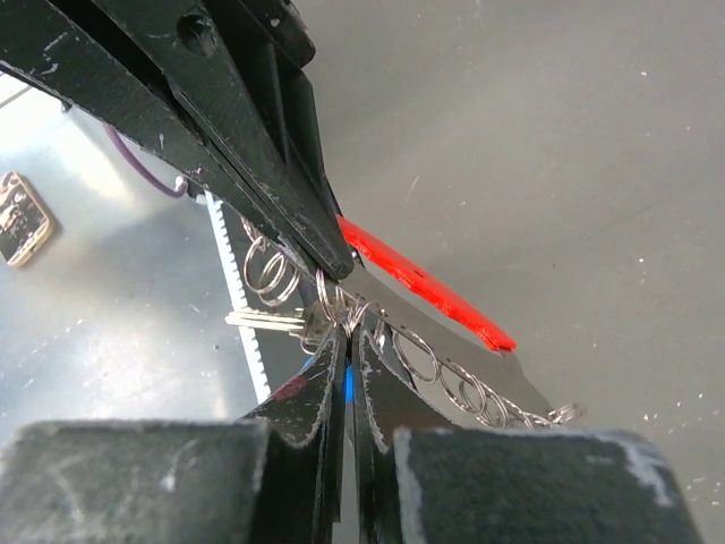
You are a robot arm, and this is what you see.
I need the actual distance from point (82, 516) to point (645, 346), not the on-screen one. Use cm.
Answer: 35.1 centimetres
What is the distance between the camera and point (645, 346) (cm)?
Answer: 30.5 centimetres
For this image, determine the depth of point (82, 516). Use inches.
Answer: 1.2 inches
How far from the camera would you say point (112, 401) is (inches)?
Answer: 16.8 inches
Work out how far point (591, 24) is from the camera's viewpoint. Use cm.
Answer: 40.3 centimetres
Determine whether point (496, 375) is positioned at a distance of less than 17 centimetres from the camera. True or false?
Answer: false
